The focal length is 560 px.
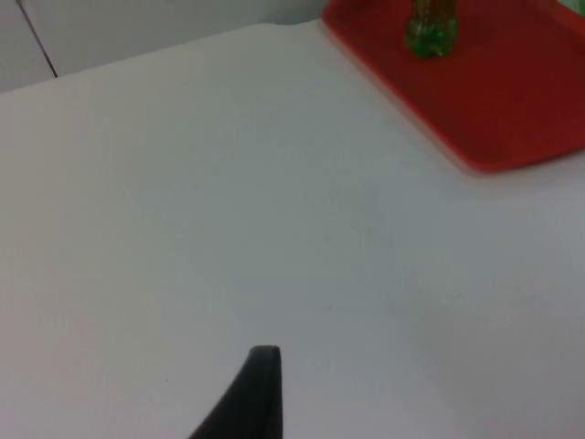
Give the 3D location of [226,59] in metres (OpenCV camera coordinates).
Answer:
(-0.087, -0.210, 0.697)

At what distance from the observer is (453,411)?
1.283 feet

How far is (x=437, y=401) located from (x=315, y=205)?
0.210 m

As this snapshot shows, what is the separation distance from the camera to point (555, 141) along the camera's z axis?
0.542 m

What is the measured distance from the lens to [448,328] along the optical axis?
1.417ft

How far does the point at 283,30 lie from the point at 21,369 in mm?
504

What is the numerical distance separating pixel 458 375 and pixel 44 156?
0.473 m

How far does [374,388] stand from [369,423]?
0.026 meters

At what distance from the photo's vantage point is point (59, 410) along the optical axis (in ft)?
1.369

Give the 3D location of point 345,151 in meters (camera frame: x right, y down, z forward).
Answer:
(0.051, -0.080, 0.570)

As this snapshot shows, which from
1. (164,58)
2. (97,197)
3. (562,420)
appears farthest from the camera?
(164,58)

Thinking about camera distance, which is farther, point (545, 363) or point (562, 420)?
point (545, 363)

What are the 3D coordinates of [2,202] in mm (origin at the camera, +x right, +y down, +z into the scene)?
(-295, -27, 568)

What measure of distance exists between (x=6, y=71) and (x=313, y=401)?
21.68 inches

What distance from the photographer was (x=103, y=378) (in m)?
0.431

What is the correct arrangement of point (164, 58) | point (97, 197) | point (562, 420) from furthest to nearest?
1. point (164, 58)
2. point (97, 197)
3. point (562, 420)

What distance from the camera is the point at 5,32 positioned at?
2.116 feet

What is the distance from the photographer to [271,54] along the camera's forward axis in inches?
27.35

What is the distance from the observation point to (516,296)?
0.445 m

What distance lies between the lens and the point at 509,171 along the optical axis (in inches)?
20.92

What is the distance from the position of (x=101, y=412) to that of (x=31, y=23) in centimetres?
46.7

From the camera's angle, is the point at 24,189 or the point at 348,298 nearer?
the point at 348,298
